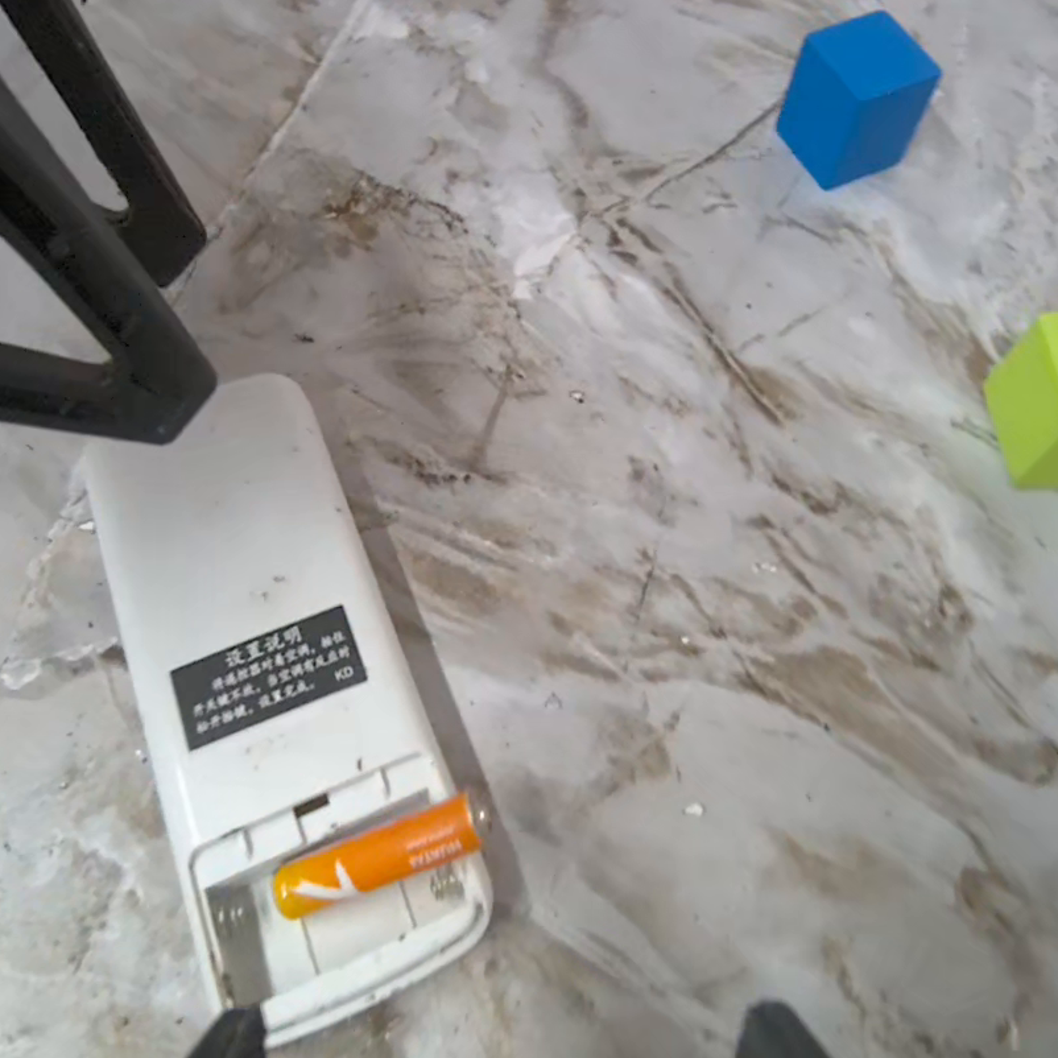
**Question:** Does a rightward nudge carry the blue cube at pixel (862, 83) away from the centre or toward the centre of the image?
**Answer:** away from the centre

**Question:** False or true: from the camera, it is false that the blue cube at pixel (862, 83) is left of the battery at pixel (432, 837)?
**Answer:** true

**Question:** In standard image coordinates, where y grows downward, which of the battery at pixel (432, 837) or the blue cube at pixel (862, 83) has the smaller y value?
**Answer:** the blue cube

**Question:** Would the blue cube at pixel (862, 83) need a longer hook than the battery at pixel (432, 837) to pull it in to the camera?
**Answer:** yes

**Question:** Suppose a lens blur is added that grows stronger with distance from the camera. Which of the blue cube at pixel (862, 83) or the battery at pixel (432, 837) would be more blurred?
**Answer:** the blue cube

